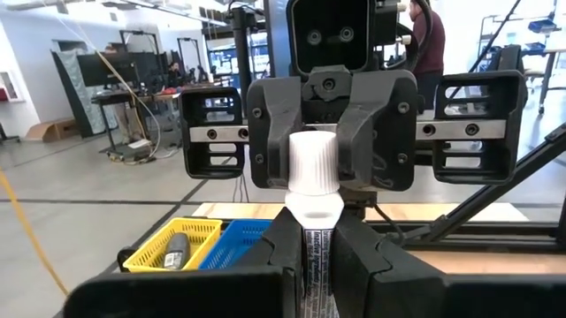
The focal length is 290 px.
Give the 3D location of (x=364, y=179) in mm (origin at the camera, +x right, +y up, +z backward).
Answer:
(29, -6, -103)

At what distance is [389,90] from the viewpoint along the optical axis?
0.434 feet

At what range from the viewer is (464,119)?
0.484 feet

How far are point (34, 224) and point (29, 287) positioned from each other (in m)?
0.990

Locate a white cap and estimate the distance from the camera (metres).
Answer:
(315, 172), 0.088 metres

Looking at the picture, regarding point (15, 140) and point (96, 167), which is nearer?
point (96, 167)

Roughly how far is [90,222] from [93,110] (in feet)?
10.590

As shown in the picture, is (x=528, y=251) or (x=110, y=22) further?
(x=110, y=22)

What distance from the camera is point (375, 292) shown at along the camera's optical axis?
57 mm

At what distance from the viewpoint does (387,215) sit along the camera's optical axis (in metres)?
0.622

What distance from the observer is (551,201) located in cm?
215.2

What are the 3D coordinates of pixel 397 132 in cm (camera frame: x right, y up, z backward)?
(5.5, 1.5, -14.0)

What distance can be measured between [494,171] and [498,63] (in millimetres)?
3790

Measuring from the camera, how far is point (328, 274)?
87mm

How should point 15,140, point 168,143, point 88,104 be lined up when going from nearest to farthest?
point 168,143
point 88,104
point 15,140

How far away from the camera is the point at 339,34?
17.0 centimetres

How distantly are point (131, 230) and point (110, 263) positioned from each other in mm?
405

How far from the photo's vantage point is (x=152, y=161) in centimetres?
387.6
